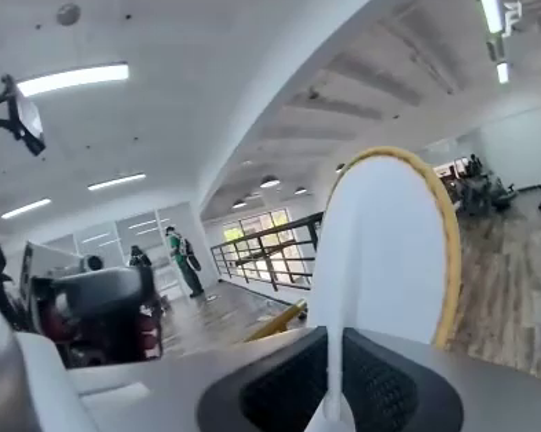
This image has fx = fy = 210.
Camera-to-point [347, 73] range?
In this image, the depth of point [347, 73] is roughly 11.2 feet.
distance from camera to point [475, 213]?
The distance from the camera to point [475, 213] is 9.4 feet.
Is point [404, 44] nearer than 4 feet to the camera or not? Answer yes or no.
No.
